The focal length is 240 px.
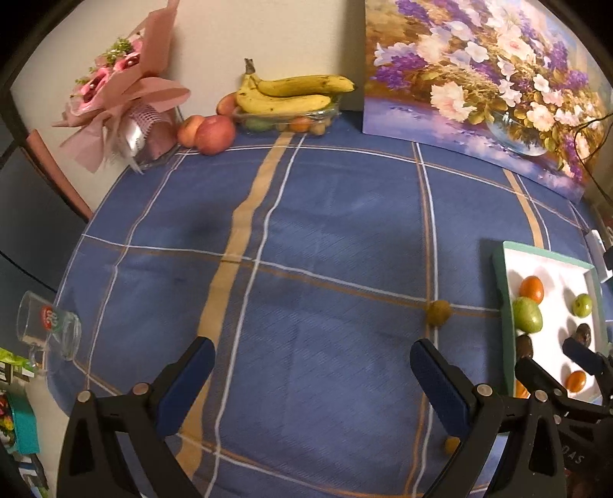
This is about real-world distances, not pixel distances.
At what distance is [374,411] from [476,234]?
247mm

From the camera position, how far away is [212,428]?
177 millimetres

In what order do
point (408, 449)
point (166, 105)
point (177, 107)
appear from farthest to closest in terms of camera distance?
point (177, 107) > point (166, 105) > point (408, 449)

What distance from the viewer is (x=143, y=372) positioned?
8.01 inches

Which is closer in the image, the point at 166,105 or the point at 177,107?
the point at 166,105

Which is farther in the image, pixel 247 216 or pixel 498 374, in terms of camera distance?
pixel 247 216

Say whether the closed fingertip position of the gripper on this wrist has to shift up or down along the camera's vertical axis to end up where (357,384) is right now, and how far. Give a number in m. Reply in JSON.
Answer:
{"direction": "down", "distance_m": 0.070}

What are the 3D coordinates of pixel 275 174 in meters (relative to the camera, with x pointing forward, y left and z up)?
(0.317, 0.049, 0.137)

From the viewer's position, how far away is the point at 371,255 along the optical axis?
250 millimetres

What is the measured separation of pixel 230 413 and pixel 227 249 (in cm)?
18.1

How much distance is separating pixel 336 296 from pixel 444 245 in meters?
0.146

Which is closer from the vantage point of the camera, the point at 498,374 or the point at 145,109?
the point at 498,374

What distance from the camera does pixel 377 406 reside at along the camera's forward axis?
18.2 cm

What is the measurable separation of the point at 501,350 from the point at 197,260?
37.3cm

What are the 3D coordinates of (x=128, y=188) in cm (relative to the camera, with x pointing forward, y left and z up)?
(36.1, 37.8, 16.9)

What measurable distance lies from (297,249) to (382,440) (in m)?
0.216

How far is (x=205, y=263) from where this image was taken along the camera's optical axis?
0.260 metres

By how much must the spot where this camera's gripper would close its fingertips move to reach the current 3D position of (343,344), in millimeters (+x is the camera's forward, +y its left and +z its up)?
(81, -32, -36)

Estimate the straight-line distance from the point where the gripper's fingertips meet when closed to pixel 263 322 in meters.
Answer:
0.107

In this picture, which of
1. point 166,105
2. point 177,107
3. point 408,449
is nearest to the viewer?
point 408,449

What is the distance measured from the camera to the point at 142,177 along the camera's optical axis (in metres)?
0.371

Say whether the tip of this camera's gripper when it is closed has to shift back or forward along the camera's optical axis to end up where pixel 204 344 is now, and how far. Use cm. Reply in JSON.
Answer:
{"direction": "back", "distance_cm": 3.8}

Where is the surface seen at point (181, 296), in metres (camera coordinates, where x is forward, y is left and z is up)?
(0.243, 0.150, -0.031)

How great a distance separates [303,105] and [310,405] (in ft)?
1.343

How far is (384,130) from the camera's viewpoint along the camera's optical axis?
343mm

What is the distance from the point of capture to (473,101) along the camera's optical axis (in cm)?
24.4

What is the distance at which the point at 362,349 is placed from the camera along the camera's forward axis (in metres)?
0.207
